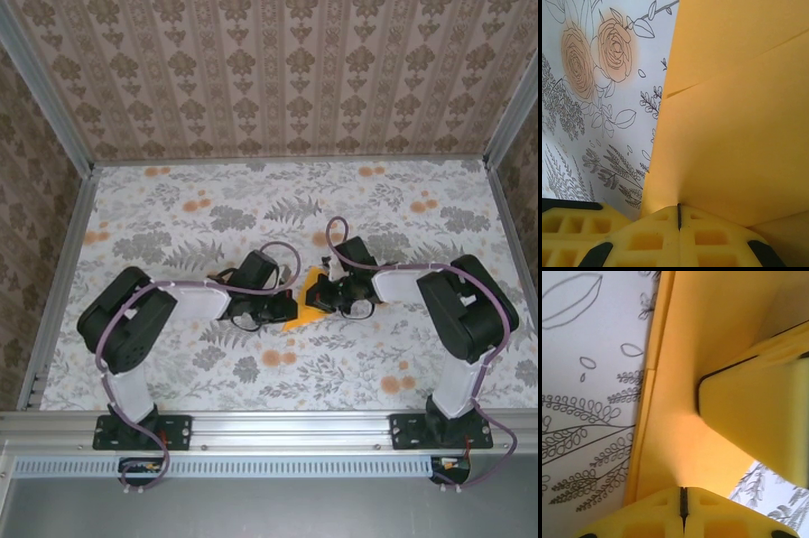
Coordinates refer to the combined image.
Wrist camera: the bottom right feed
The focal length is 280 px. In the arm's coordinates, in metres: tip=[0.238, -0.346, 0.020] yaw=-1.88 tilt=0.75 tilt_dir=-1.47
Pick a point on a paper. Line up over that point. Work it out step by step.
Paper: pixel (733, 306)
Spot straight below the gripper: (673, 494)
Offset right in the picture ≈ 0.027 m
Offset up in the picture ≈ 0.065 m
Picture right, in the arm's axes = (cos(yaw), sin(yaw)) = (cos(-1.88), sin(-1.88)) = (-0.304, -0.953)
Picture up, in the arm's axes = (-sin(yaw), cos(yaw)) = (0.953, -0.304)
Move = offset right * picture right + offset up * picture up = 0.027 * (-0.304, -0.953) + 0.065 * (0.953, -0.304) = (0.054, -0.045) m
Goal = tip + move = (0.238, -0.346) + (0.054, -0.045) = (0.292, -0.391) m
Distance to move = sqrt(0.054^2 + (-0.045)^2) = 0.070 m
Already lined up (within 0.02 m)? 0.070 >= 0.02, so no
